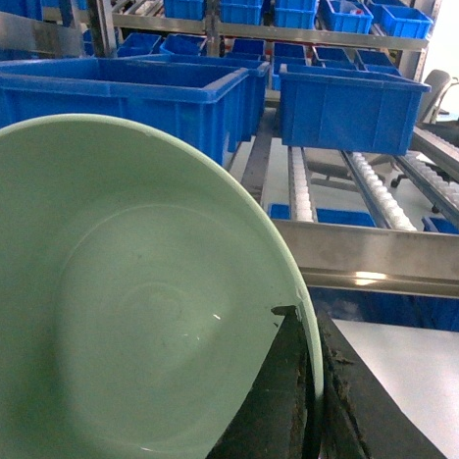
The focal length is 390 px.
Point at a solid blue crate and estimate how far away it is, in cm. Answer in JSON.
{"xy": [318, 96], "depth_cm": 92.3}
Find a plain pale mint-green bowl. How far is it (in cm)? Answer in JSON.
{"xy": [120, 275], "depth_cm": 13.3}
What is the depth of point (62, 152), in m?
0.094
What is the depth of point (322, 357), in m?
0.080
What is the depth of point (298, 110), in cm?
93.9
